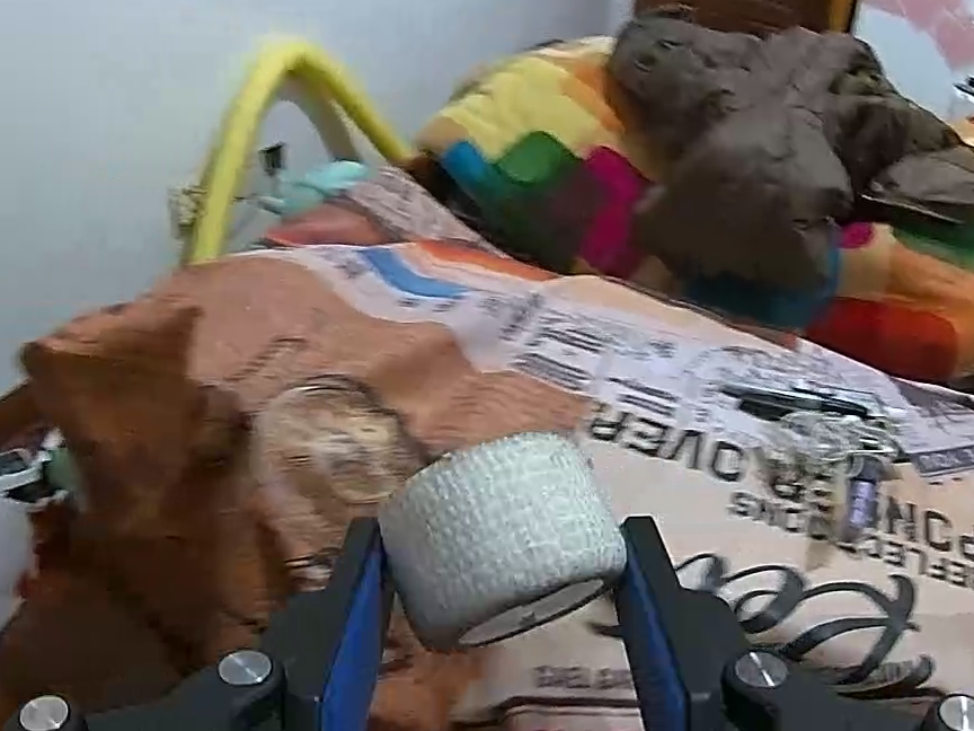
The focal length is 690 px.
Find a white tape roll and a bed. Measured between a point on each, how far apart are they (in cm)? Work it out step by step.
White tape roll: at (505, 546), depth ≈ 9.8 cm
Bed: at (900, 495), depth ≈ 46.4 cm
Gap in the image plane ≈ 31.1 cm
Depth gap = 46.4 − 9.8 = 36.6 cm
Straight-line distance = √(gap in the image plane² + depth gap²) = √(31.1² + 36.6²) = 48.0 cm
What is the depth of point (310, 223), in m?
0.72
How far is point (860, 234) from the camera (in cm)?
67.7
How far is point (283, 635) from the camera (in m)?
0.09
